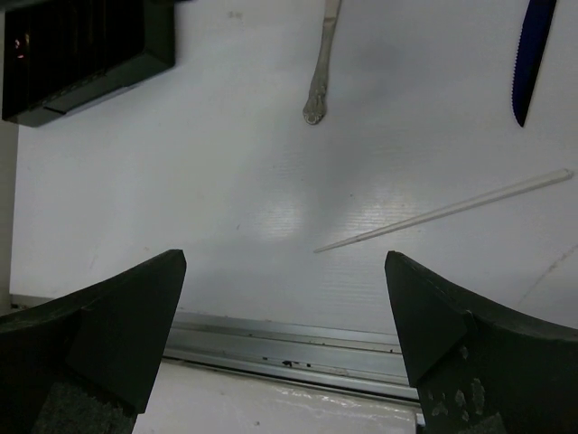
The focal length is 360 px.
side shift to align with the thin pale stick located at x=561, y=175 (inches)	8 right
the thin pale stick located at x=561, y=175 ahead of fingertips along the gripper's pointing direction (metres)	0.12
